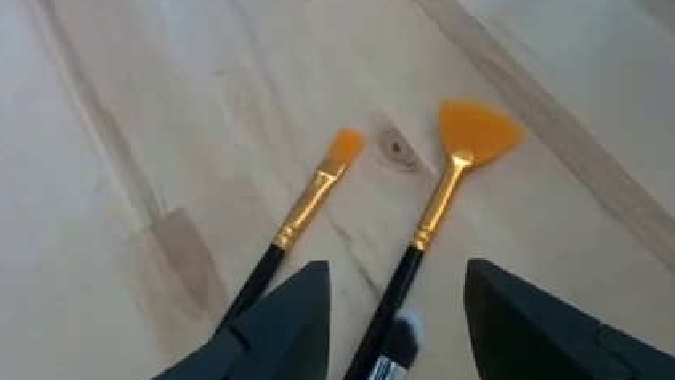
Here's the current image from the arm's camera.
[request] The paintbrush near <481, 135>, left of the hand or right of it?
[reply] right
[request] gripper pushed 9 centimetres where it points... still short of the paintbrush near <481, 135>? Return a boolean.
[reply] false
